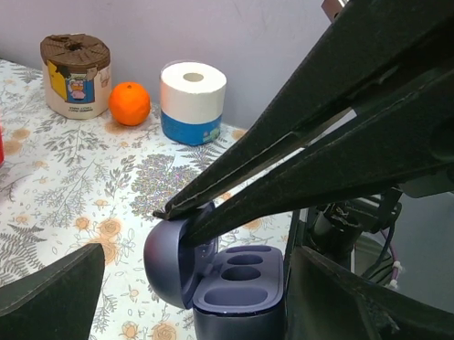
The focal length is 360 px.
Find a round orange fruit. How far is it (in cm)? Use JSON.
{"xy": [130, 103], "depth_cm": 62.4}
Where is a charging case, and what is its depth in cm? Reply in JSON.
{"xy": [231, 288], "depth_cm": 10.9}
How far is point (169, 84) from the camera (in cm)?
58.7
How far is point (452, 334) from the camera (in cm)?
6.3
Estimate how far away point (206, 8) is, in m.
0.624
